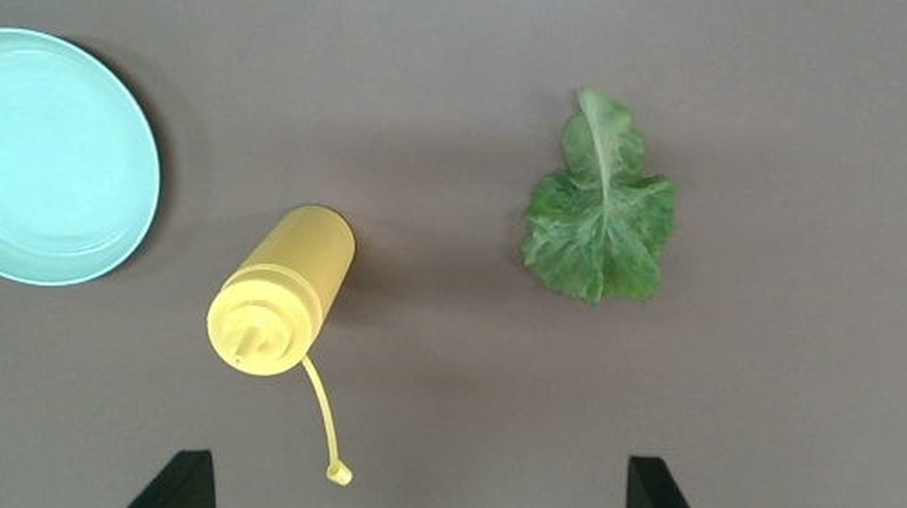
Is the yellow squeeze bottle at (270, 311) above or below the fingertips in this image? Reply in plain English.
In the image, the yellow squeeze bottle at (270, 311) is above the fingertips.
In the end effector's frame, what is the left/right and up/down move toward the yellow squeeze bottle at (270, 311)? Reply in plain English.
To line the gripper up with the yellow squeeze bottle at (270, 311) in its own frame, it should move 4.0 inches left and 0.8 inches down.
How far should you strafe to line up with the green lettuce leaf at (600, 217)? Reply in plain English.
The off-center distance of the green lettuce leaf at (600, 217) from the gripper centerline is 4.4 inches right.
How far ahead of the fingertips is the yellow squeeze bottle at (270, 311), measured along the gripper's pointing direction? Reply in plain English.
The forward distance from the fingertips along the gripper's pointing direction to the yellow squeeze bottle at (270, 311) is 9.1 inches.
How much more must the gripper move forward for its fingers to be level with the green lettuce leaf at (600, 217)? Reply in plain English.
For the fingertips to be even with the green lettuce leaf at (600, 217), the arm must advance 14.7 inches.
